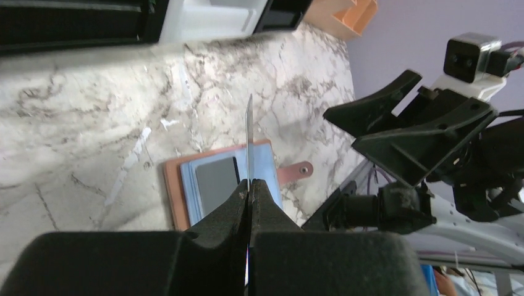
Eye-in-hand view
hand lateral shift for the dark grey card at (217, 174): Left: 0.035 metres
the dark grey card at (217, 174) forward distance from tips along the tool axis: 0.059 metres
